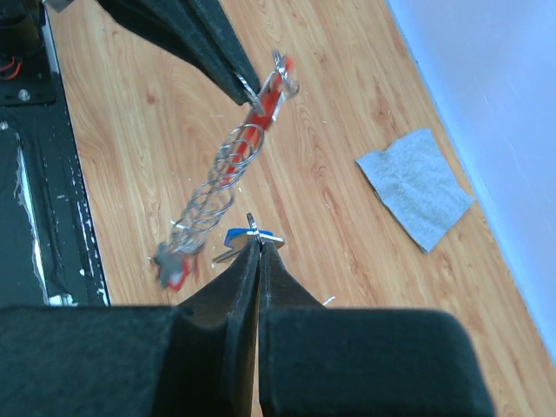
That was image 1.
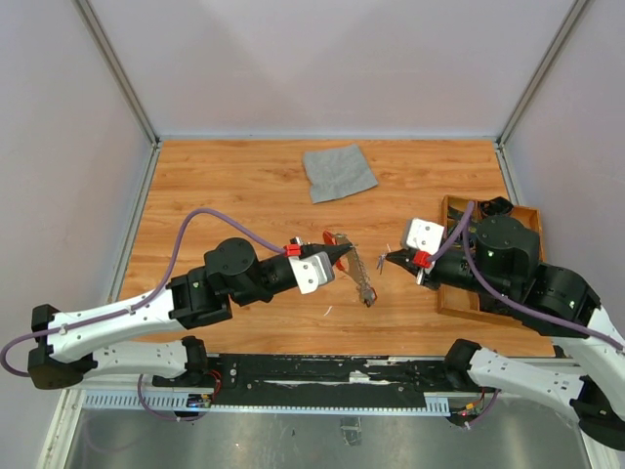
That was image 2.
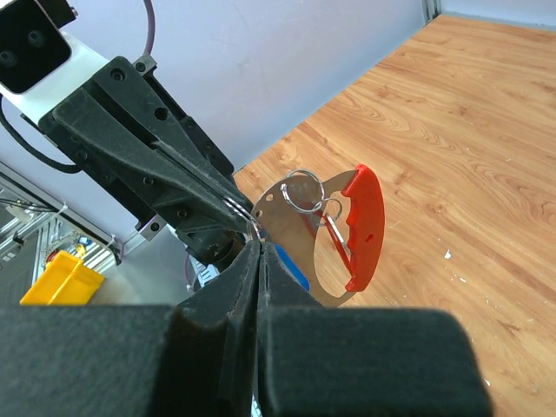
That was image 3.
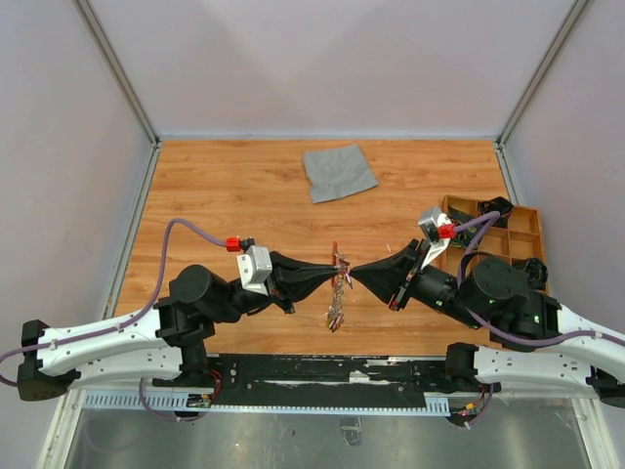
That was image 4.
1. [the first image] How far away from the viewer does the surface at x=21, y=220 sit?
~0.415 m.
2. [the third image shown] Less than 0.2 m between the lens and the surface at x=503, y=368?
No.
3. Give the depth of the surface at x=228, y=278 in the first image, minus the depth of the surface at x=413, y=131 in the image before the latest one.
-0.551 m.
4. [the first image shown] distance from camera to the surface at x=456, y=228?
~0.657 m.
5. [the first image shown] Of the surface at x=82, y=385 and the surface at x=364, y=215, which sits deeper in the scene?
The surface at x=364, y=215.
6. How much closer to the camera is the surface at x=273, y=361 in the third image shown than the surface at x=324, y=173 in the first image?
0.562 m.
